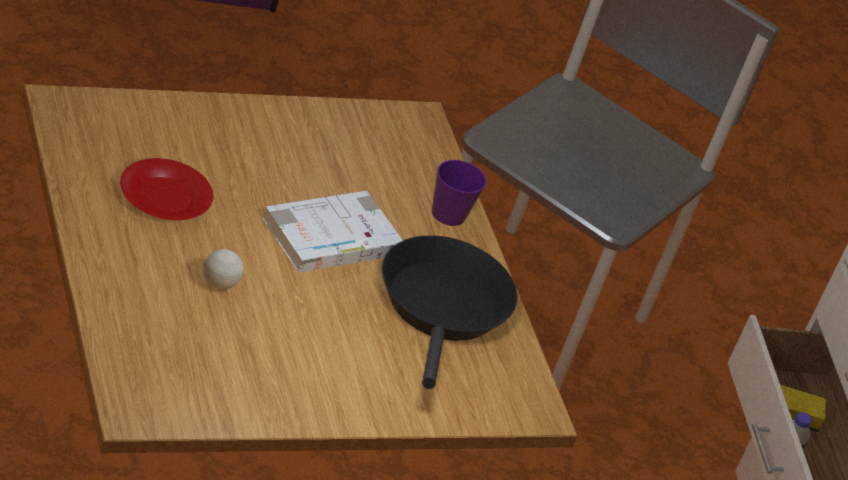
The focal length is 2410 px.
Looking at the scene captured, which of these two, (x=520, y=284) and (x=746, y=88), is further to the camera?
(x=520, y=284)

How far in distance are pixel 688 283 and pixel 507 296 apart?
5.357ft

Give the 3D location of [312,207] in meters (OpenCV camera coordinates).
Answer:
(-0.194, -0.056, 4.183)

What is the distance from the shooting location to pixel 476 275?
4.192 metres

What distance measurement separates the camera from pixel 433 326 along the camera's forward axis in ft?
13.172

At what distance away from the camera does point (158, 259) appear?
402.1cm

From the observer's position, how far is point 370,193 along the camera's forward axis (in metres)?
4.301

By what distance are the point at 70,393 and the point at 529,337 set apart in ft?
3.927

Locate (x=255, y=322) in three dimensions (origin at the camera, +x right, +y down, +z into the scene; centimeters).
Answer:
(-27.7, 13.6, 396.6)

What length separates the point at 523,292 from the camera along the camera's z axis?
5.514 meters

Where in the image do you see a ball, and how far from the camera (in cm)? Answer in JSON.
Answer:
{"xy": [223, 269], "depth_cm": 396.0}

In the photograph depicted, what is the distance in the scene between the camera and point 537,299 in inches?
216.85

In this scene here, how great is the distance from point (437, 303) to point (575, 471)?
43.58 inches

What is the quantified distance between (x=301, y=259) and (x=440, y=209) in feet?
1.056

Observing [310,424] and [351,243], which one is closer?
[310,424]

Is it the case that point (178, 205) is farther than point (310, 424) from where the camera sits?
Yes

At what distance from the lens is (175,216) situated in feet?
13.433

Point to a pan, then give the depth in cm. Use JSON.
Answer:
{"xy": [447, 291], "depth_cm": 414.7}

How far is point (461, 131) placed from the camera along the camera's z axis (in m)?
5.918
